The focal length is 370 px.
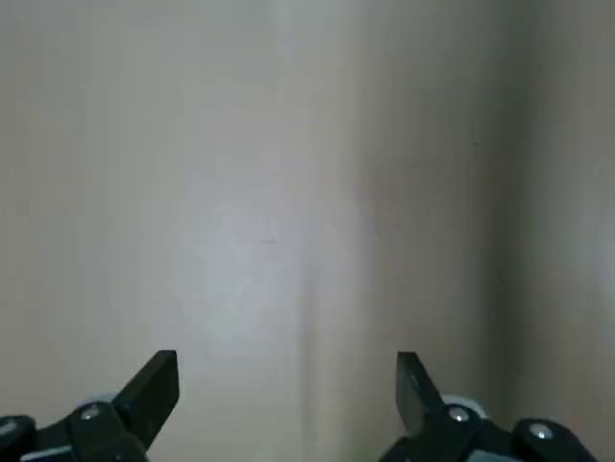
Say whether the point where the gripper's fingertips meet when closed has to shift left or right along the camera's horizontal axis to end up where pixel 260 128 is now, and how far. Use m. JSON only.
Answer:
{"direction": "left", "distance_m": 0.070}

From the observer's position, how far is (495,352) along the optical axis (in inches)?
25.57

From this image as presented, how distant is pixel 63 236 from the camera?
24.84 inches

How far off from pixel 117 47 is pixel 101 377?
565mm

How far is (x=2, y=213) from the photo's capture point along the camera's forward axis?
626 millimetres

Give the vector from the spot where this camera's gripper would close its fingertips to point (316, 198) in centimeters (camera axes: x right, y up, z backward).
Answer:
(2.1, 11.3, -46.2)

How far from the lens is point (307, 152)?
608mm

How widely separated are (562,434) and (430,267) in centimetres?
56.4

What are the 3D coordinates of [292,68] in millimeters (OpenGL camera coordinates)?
(-26, 265, -589)

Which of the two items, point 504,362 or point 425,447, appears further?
point 504,362

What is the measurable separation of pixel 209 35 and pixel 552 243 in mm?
655

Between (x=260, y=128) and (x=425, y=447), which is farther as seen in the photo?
(x=260, y=128)

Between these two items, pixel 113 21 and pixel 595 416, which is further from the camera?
pixel 595 416

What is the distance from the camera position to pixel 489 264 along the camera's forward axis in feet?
2.06

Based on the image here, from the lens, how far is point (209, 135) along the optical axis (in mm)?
605

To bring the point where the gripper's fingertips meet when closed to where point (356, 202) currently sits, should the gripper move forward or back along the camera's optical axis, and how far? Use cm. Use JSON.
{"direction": "forward", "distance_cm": 46.2}

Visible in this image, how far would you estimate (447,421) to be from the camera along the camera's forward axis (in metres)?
0.09

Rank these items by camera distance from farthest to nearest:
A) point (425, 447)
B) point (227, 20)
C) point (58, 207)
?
point (58, 207) > point (227, 20) > point (425, 447)

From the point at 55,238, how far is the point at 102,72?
0.942 feet

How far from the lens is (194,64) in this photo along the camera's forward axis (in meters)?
0.59

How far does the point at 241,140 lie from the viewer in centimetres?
60.6

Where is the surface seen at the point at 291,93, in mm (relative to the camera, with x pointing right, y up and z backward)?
(-28, 228, -595)

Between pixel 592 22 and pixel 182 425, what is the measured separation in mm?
958

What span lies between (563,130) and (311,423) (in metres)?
0.66

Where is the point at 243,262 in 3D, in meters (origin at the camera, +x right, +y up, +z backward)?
(-0.111, -0.044, -0.635)

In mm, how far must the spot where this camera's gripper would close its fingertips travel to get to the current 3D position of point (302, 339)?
513

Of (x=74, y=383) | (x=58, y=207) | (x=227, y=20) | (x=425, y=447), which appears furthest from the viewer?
(x=74, y=383)
